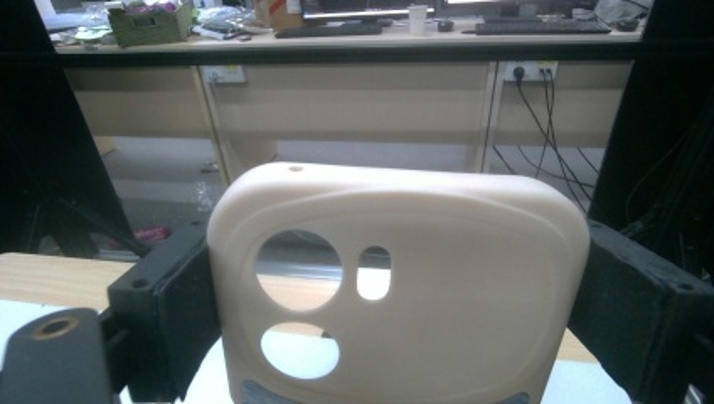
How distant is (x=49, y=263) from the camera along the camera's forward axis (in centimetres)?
51.1

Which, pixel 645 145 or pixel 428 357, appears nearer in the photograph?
pixel 428 357

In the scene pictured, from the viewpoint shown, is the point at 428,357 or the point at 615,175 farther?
the point at 615,175

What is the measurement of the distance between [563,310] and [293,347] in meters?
0.315

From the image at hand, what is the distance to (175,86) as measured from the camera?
1.555m

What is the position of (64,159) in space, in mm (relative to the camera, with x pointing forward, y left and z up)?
(1234, 993, 147)

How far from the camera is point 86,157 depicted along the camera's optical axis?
4.041ft

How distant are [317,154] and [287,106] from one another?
464 mm

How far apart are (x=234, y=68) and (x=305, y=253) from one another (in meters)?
0.794

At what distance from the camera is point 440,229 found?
0.074 m

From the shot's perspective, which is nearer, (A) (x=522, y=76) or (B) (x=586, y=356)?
(B) (x=586, y=356)

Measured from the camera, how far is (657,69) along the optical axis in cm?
94.9

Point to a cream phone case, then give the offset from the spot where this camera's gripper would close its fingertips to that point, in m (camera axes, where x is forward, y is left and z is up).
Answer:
(404, 287), offset (-0.034, -0.001, -0.012)

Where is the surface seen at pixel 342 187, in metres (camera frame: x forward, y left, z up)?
(0.074, 0.003, 0.003)

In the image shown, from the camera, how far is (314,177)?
7.6cm

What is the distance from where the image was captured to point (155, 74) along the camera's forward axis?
1538 mm

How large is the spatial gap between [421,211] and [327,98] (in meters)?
1.496

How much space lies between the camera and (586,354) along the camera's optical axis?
1.133 feet
